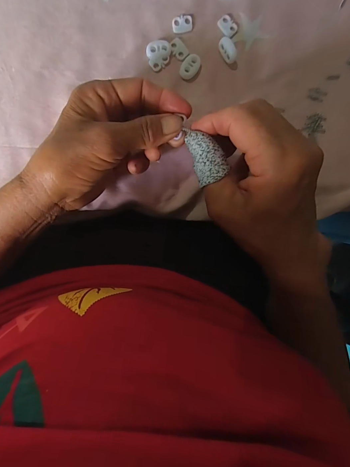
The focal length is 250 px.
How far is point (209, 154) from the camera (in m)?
0.178
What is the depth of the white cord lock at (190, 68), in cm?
23.3
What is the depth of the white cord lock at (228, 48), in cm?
23.0
